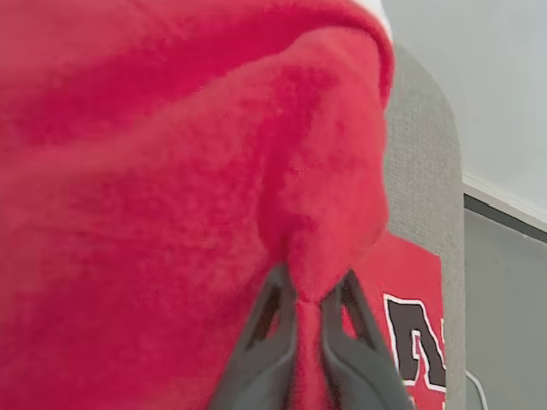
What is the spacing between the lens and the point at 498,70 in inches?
20.35

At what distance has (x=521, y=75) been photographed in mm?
515

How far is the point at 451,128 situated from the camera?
35.2 centimetres

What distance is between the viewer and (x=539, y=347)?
30.96 inches

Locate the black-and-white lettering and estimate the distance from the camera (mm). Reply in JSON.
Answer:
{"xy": [422, 346], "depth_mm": 228}

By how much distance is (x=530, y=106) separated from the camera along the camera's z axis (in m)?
0.554

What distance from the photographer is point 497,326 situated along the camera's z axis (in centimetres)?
76.7

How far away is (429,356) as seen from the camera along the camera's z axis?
0.229m

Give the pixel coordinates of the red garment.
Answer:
[35, 193]

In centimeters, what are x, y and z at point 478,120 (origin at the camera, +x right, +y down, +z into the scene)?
(25.2, -10.5, 59.3)

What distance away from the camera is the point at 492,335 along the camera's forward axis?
29.81 inches
